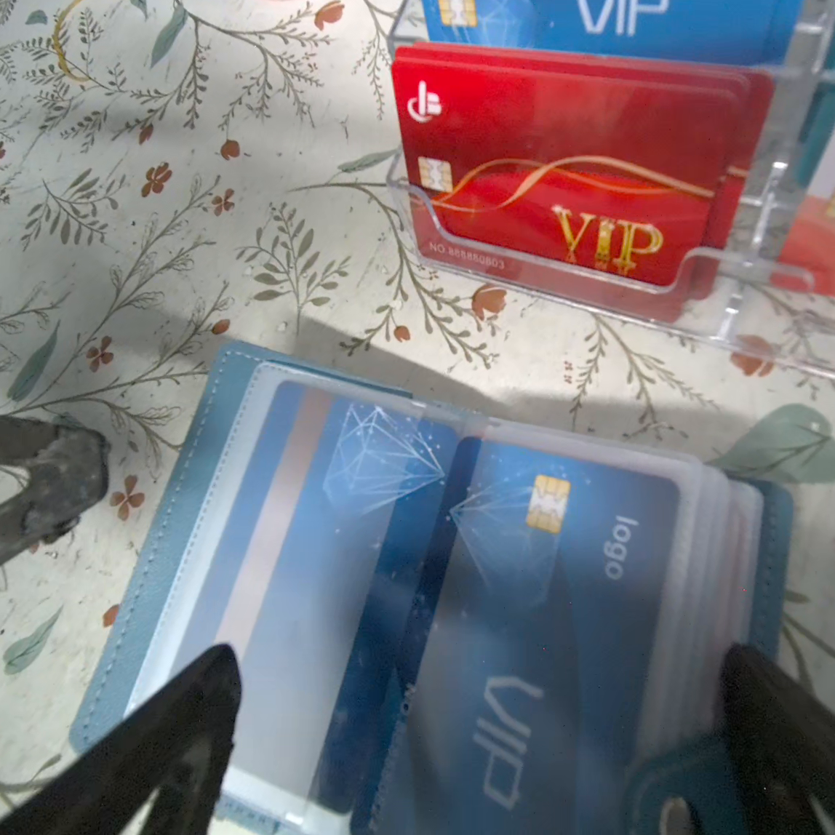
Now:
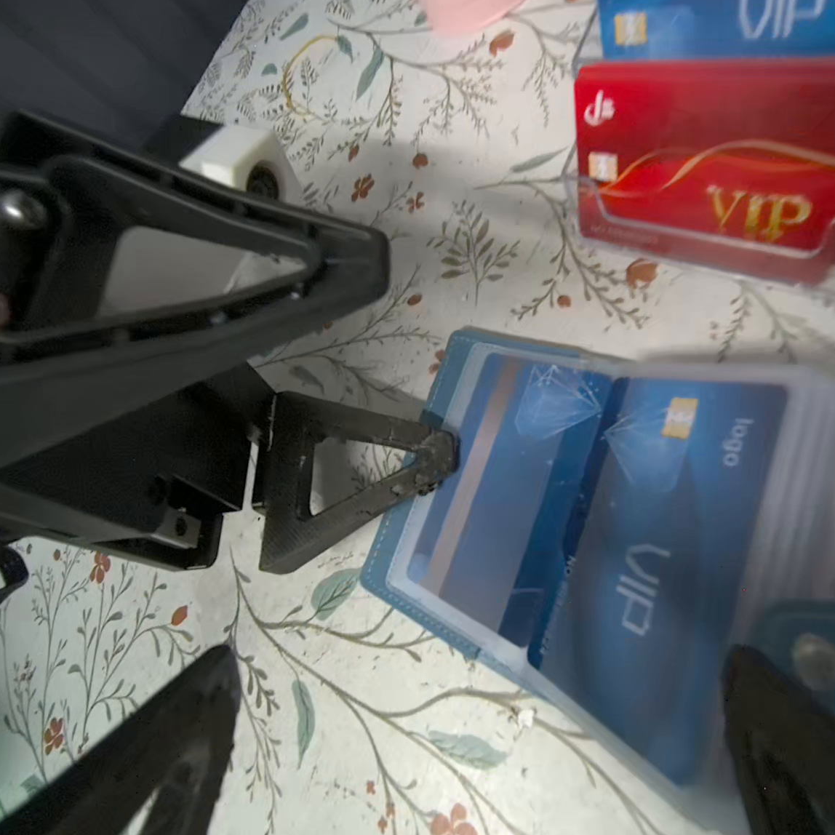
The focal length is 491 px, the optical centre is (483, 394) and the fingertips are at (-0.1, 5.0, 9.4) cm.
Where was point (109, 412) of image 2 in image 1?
out of view
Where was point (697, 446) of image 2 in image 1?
[571, 545]
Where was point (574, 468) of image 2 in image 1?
[411, 556]
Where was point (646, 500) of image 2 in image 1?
[508, 613]
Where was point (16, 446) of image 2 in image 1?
out of view
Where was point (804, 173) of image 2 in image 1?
[655, 197]
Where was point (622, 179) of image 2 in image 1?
[459, 190]
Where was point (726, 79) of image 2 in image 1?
[568, 78]
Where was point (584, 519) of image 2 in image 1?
[426, 632]
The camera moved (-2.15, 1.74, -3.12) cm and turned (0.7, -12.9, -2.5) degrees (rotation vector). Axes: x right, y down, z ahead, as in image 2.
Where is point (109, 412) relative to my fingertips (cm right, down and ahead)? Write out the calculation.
Same point in image 1: out of view, so can't triangulate
Depth ≈ 8.8 cm
Right of the camera = (x - centre x) · depth / focal length = (109 - 483) · 8.8 / 491 = -6.7 cm
Down from the camera = (y - centre y) · depth / focal length = (412 - 394) · 8.8 / 491 = 0.3 cm
Offset = (right, down, depth) - fingertips = (-6.7, 0.3, 8.8) - (-0.1, 5.0, 9.4) = (-6.6, -4.7, -0.6) cm
Is that point where the fingertips would close? no
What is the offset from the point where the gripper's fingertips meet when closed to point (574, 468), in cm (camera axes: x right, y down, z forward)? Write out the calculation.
Same point in image 1: (411, 556)
Lens distortion: small
Corrected for the turn = (411, 556) rotated by (-0.7, 12.9, 2.5) degrees = (515, 560)
Shift in y = 560 - 468 = 92 px
Pixels from centre = 560 - 394 = 166 px
Depth = (focal length · move down - pixels from centre · move ahead) / shift = (491 · 1.74 - 166 · (-3.12)) / 92 = (854.34 - (-517.92)) / 92 = 1372.26 / 92 = 14.9 cm
Right of the camera ≈ 2.8 cm
Down from the camera ≈ 2.1 cm
Offset = (right, down, depth) - fingertips = (2.8, 2.1, 14.9) - (-0.1, 5.0, 9.4) = (2.9, -2.9, 5.5) cm
Is that point where the fingertips would close? no
